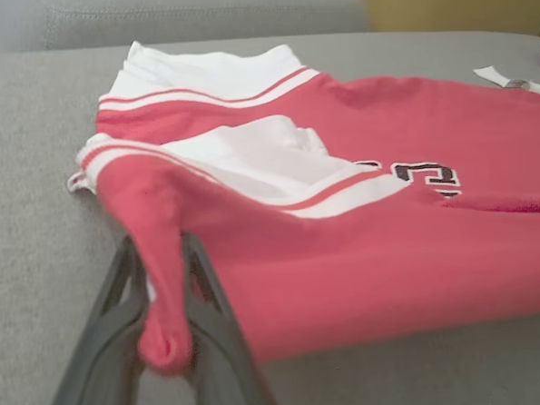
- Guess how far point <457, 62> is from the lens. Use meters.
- Around 0.477 meters
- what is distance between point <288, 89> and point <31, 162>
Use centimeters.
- Around 17.6 centimeters
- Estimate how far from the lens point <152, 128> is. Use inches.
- Around 9.7 inches
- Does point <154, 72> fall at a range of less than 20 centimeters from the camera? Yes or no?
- No
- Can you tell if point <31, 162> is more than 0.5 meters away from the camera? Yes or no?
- No
